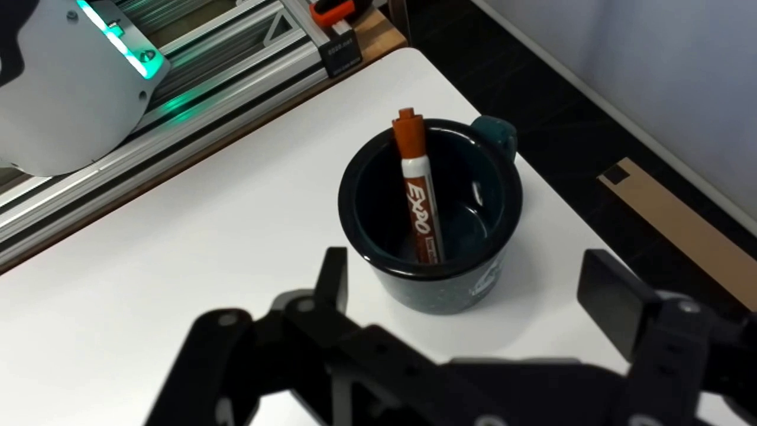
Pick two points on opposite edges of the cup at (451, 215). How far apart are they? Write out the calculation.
Actual size ≈ 9.8 cm
Opposite edges: (341, 222), (520, 212)
Apparent size = √((520 - 341)² + (222 - 212)²) = 179 px
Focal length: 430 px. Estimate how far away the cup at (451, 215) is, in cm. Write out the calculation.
Depth = focal length · actual size / apparent size = 430 · 9.8 / 179 = 23.5 cm
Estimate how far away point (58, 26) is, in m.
0.323
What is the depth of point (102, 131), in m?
0.367
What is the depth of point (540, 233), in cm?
31.8
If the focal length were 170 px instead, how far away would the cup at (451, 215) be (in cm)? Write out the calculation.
Depth = focal length · actual size / apparent size = 170 · 9.8 / 179 = 9.3 cm
